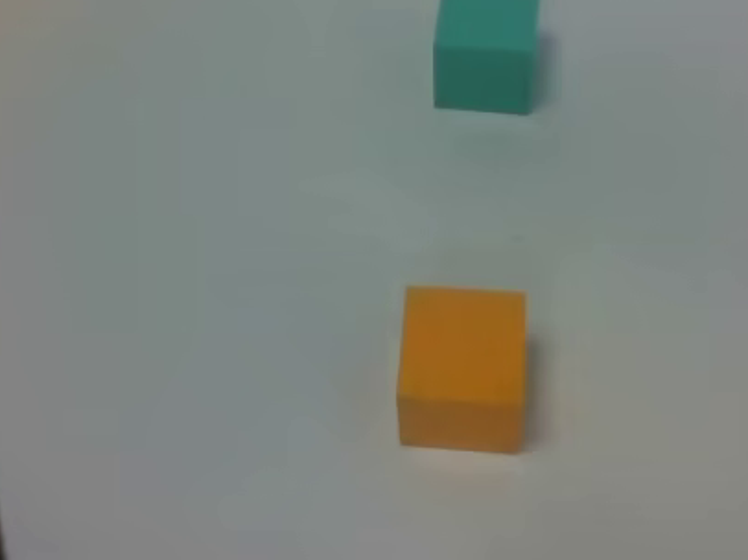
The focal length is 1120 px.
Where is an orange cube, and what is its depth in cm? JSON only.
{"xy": [463, 367], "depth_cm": 35.6}
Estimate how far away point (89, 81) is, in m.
0.484
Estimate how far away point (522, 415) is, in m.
0.354
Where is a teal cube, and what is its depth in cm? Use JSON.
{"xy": [487, 43], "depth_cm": 44.1}
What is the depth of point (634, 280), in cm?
41.5
